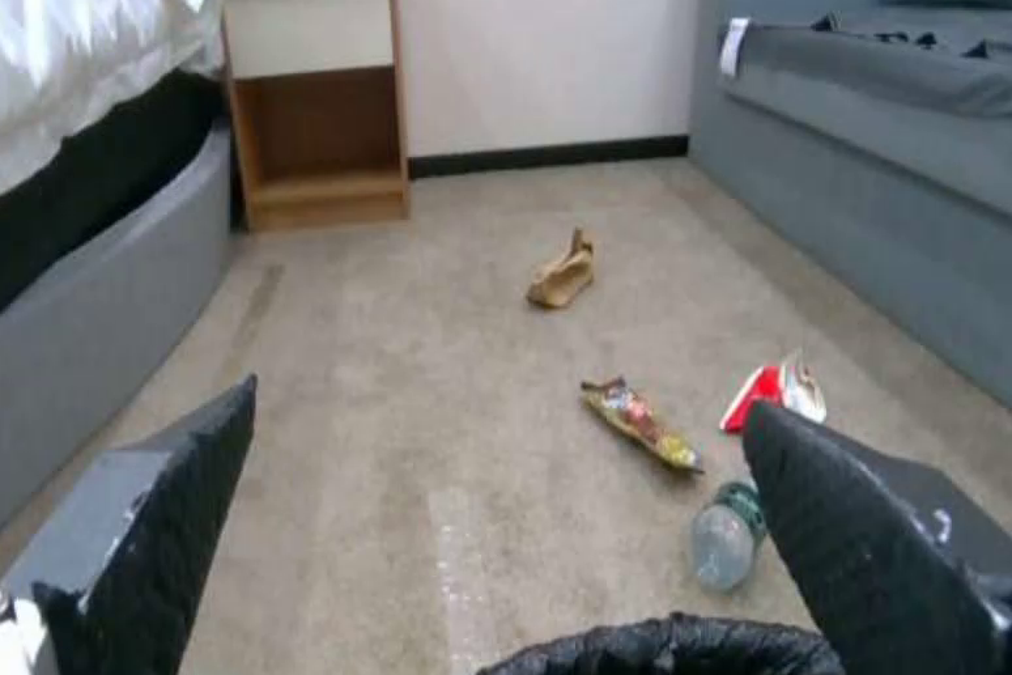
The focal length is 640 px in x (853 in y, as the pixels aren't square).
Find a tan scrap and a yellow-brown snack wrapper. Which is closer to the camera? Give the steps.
Tan scrap: pixel (564, 271), depth ≈ 117.5 cm
Yellow-brown snack wrapper: pixel (641, 425), depth ≈ 85.0 cm
Compare the depths: 85.0 < 117.5
Answer: yellow-brown snack wrapper
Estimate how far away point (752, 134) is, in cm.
144.7
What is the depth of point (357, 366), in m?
1.028
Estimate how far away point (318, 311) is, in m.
1.194
